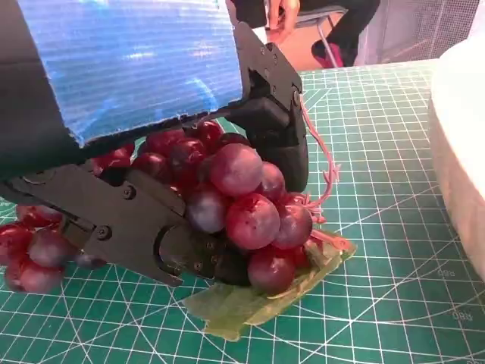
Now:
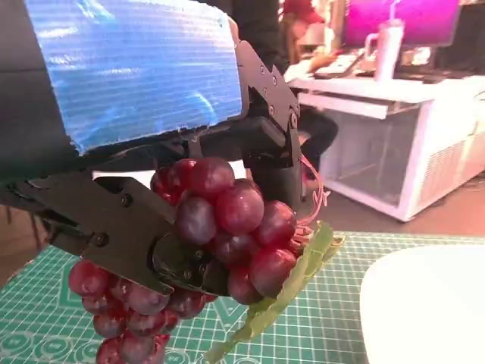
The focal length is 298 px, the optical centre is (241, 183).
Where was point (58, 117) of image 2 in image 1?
on the gripper
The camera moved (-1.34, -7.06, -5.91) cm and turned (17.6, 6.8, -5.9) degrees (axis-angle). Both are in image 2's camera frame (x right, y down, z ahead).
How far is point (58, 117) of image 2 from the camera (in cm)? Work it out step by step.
Same point in image 1: it moves with the camera, so can't triangulate
Estimated depth: about 5.2 cm
